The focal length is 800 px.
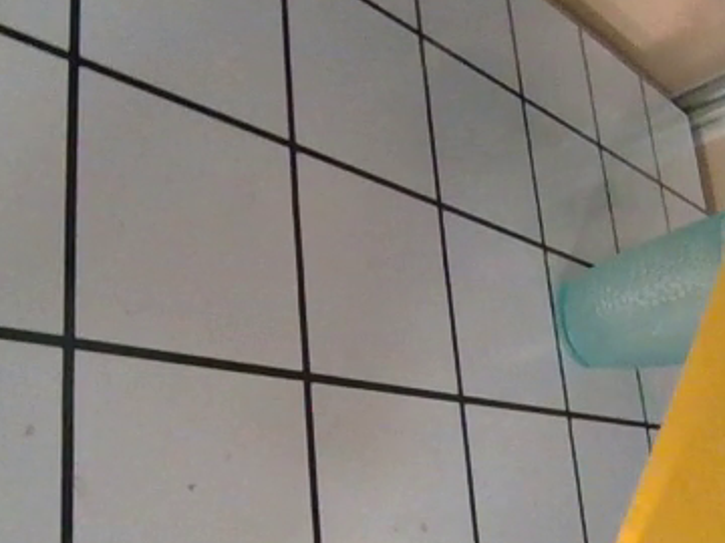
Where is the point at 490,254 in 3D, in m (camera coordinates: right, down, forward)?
(0.068, -0.008, 0.433)

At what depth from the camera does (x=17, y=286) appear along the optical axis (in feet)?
0.76

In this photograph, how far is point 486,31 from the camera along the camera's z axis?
50.3 cm

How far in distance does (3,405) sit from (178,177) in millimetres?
107

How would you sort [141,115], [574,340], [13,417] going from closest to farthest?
[13,417], [141,115], [574,340]

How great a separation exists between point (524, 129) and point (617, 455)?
0.672 ft

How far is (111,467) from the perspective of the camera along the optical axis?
234 mm

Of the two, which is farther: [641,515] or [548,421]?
[548,421]

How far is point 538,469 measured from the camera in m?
0.41

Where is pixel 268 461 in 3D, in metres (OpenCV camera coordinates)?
(-0.034, 0.068, 0.280)

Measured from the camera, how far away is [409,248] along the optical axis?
1.250 ft

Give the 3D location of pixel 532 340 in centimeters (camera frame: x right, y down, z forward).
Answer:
(9.3, 3.9, 44.2)

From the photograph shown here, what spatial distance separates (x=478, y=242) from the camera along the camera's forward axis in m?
0.43

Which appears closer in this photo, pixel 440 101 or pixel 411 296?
pixel 411 296

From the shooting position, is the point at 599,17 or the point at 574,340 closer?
the point at 574,340

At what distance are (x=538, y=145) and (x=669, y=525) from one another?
32.5 cm

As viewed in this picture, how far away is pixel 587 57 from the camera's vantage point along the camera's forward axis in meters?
0.61

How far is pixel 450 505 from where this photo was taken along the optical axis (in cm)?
34.8

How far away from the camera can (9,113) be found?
0.25 meters

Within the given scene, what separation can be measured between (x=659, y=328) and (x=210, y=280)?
0.829ft

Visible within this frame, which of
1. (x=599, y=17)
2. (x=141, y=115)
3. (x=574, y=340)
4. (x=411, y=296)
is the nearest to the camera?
(x=141, y=115)

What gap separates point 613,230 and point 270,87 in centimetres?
30.8

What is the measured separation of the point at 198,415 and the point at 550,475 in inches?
8.81
